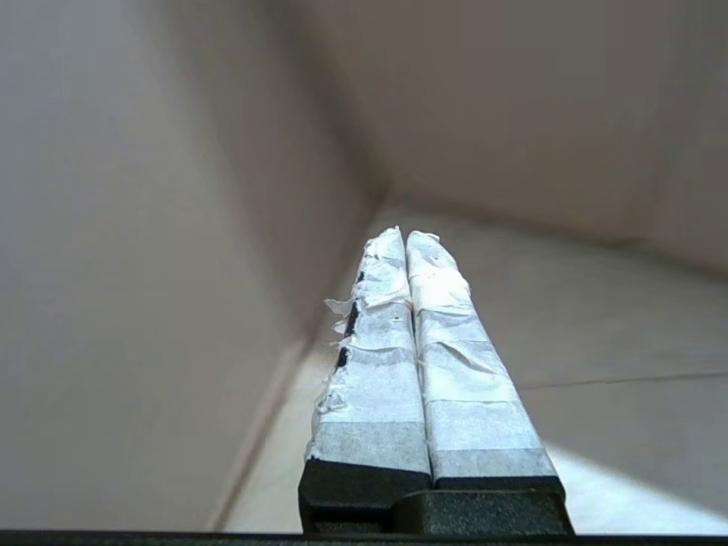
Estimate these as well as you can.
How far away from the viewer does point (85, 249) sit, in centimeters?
about 44.1 cm
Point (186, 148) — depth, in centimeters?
about 51.5 cm
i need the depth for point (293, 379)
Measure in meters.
about 0.837 m
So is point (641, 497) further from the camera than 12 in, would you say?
yep
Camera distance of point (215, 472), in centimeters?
about 70.5 cm
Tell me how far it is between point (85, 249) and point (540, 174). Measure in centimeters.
about 56.6 cm
